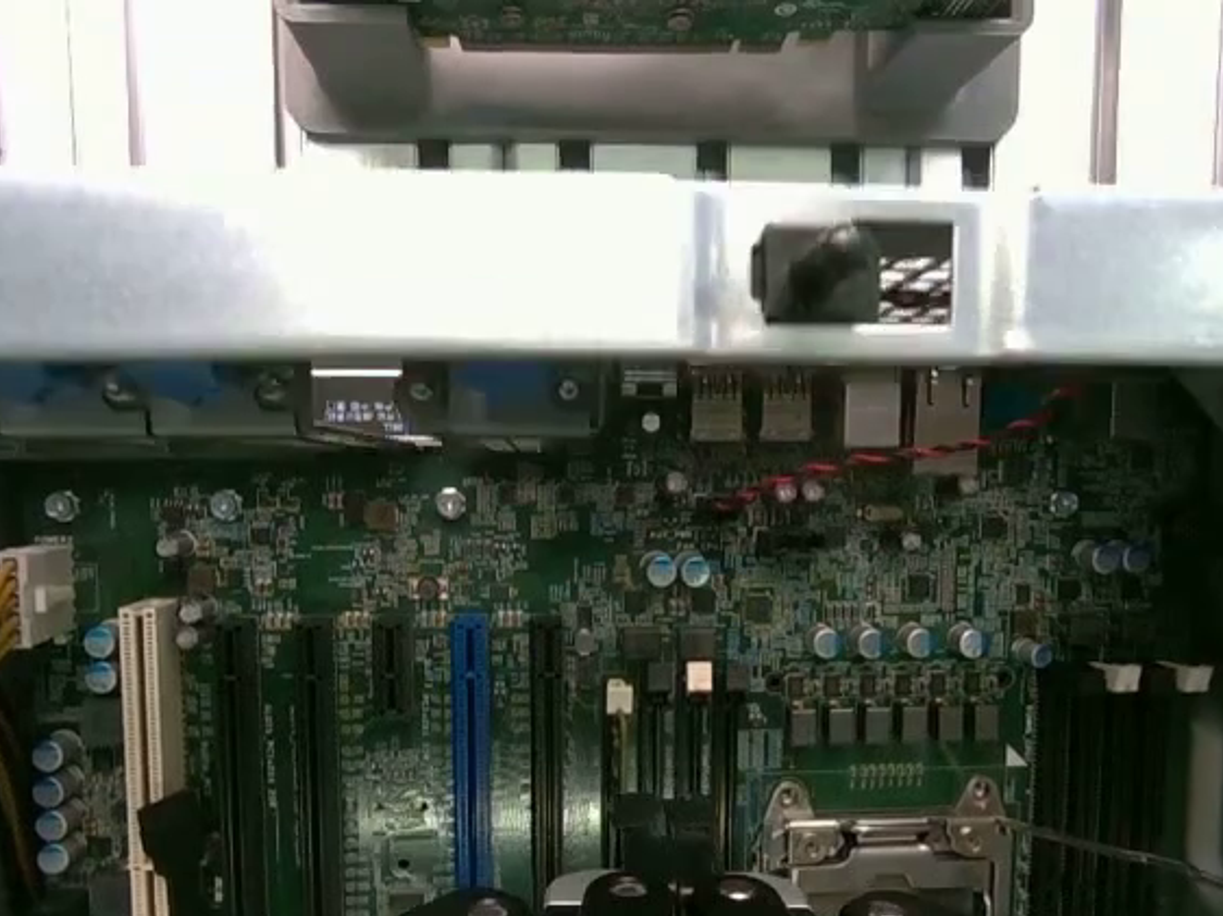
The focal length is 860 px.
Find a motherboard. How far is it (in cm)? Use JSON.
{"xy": [421, 658], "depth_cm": 23.1}
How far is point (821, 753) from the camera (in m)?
0.241
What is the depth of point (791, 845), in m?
0.237
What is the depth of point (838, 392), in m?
0.210
